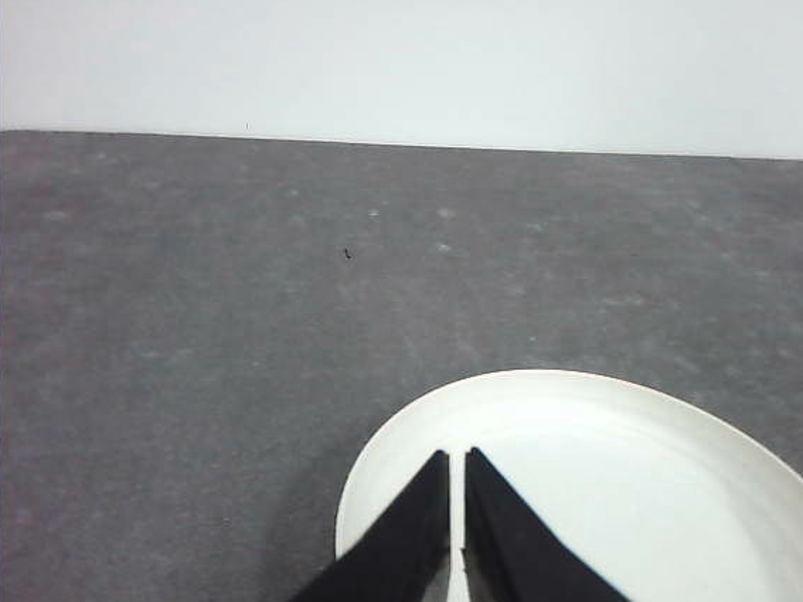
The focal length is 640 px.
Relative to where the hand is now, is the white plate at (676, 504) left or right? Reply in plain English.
The white plate at (676, 504) is positioned to the gripper's right.

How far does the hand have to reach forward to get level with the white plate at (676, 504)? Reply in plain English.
Measured along the approach axis, the fingertips are short of the white plate at (676, 504) by 0.143 m.

